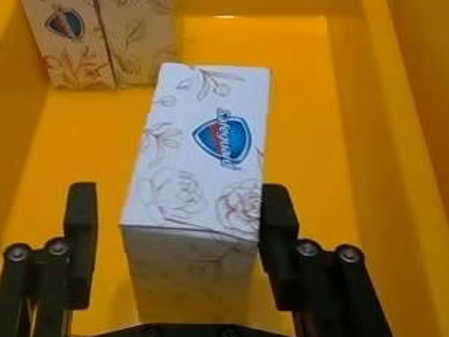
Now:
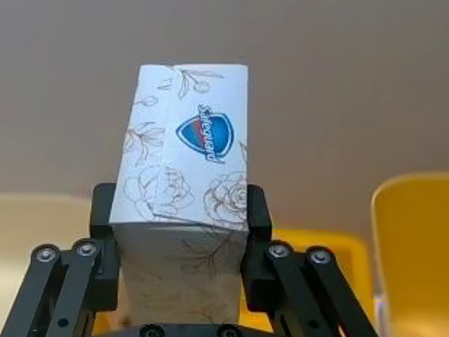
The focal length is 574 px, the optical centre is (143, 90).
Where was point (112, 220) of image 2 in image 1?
moved
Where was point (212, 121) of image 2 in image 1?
moved
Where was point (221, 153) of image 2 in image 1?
moved
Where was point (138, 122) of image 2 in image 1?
moved
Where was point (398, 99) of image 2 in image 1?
out of view
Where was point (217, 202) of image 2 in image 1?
moved
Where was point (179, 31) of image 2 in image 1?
out of view
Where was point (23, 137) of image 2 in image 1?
out of view
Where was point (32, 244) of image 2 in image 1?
out of view
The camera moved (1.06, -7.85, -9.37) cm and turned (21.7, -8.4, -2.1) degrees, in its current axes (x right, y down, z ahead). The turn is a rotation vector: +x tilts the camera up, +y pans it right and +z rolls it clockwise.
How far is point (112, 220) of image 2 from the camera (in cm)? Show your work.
Same point in image 1: it moved, so can't triangulate
Estimated depth ≈ 15.2 cm
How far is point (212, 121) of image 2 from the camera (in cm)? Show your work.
Same point in image 1: it moved, so can't triangulate
Estimated depth ≈ 16.5 cm
